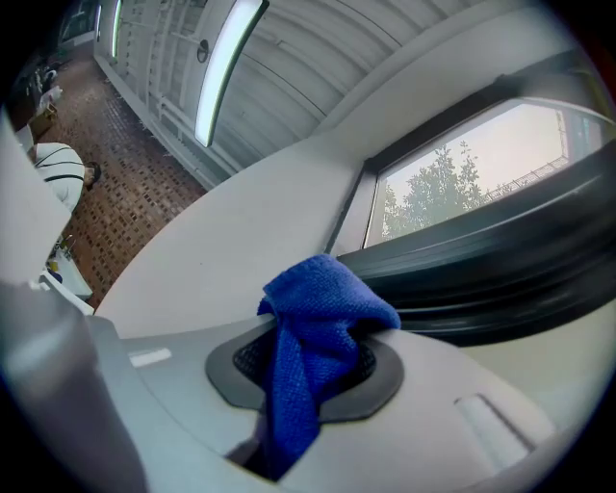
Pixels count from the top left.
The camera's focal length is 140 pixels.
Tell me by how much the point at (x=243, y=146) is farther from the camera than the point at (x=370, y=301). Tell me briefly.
Approximately 130.0 centimetres.
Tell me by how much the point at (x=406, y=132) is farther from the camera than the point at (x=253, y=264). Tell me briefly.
Approximately 32.2 centimetres.
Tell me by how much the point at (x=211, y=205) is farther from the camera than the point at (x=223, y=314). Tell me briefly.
Approximately 3.1 centimetres.
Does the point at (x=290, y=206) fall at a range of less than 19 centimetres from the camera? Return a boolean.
false
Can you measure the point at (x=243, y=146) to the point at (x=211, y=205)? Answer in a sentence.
That's roughly 161.9 centimetres.
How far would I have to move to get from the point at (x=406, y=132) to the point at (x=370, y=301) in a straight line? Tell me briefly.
About 95.1 centimetres apart.
